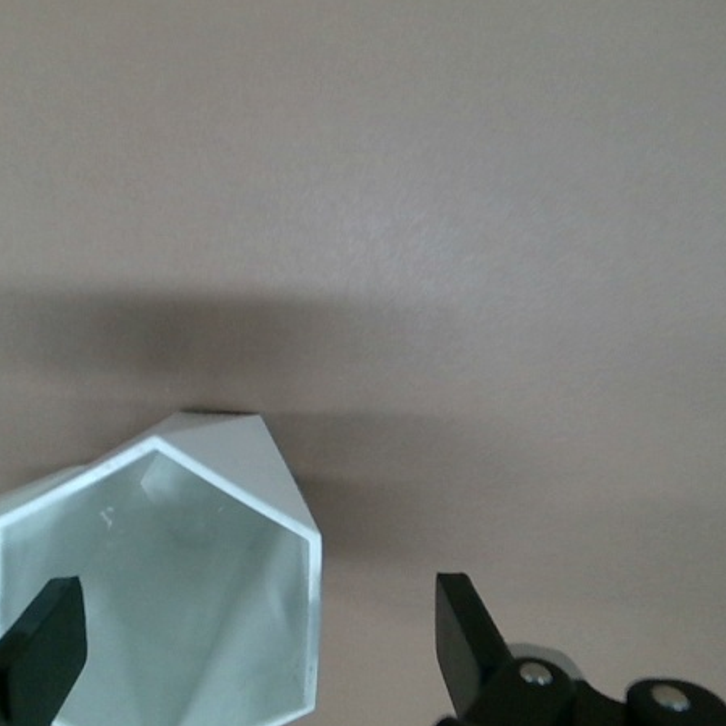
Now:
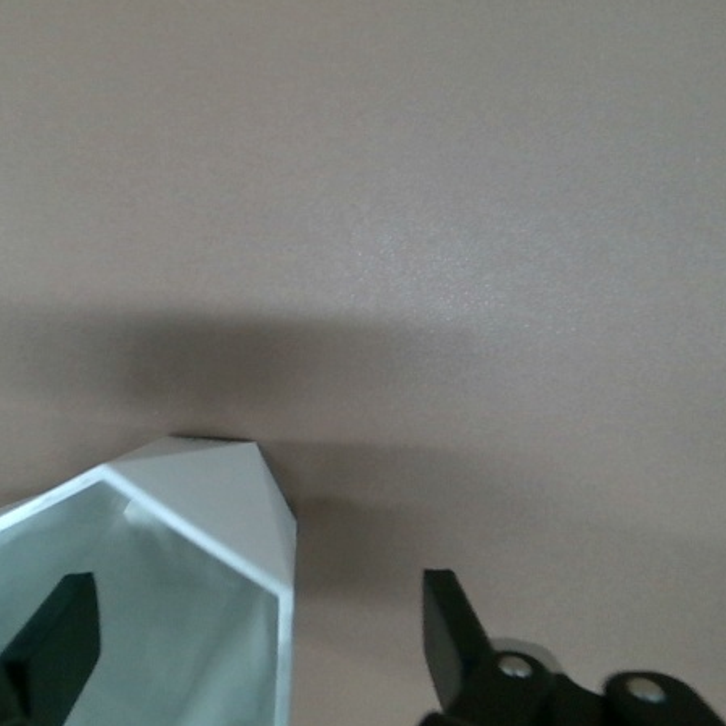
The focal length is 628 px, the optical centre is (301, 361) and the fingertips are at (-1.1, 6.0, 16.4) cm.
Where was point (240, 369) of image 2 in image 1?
[243, 348]
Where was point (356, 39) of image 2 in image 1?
[345, 40]
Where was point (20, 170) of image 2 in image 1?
[28, 166]
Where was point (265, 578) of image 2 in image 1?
[298, 526]
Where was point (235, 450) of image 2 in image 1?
[245, 422]
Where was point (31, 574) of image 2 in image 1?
[90, 536]
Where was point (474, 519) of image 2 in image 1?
[459, 477]
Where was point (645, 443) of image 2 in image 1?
[609, 404]
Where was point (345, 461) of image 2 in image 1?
[342, 429]
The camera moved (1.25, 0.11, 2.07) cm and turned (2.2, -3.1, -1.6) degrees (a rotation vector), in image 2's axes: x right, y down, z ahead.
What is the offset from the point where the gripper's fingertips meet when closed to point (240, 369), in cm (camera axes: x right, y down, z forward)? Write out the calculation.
Match in image 1: (243, 348)
Lens distortion: small
Corrected for the turn = (243, 348) rotated by (-2.2, 3.1, 1.6) degrees = (277, 371)
Disparity in x = 277 - 240 = 37 px
Pixels from centre = 277 - 301 = -24 px
Depth = (focal length · move right - pixels from centre · move ahead) / disparity = (628 · 1.25 - (-24) · 2.07) / 37 = (785 - (-49.68)) / 37 = 834.68 / 37 = 22.6 cm
Right of the camera = (x - centre x) · depth / focal length = (240 - 301) · 22.6 / 628 = -2.2 cm
Down from the camera = (y - centre y) · depth / focal length = (369 - 361) · 22.6 / 628 = 0.3 cm
Offset = (right, down, depth) - fingertips = (-2.2, 0.3, 22.6) - (-1.1, 6.0, 16.4) = (-1.1, -5.7, 6.2) cm
Between the fingers? no
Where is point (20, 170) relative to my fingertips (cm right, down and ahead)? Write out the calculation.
Match in image 1: (28, 166)
Lens distortion: small
Corrected for the turn = (28, 166) rotated by (-2.2, 3.1, 1.6) degrees = (75, 189)
Disparity in x = 75 - 20 = 55 px
Pixels from centre = 75 - 301 = -226 px
Depth = (focal length · move right - pixels from centre · move ahead) / disparity = (628 · 1.25 - (-226) · 2.07) / 55 = (785 - (-467.82)) / 55 = 1252.82 / 55 = 22.8 cm
Right of the camera ≈ -10.3 cm
Down from the camera ≈ -7.0 cm
Offset = (right, down, depth) - fingertips = (-10.3, -7.0, 22.8) - (-1.1, 6.0, 16.4) = (-9.2, -13.0, 6.4) cm
Between the fingers? no
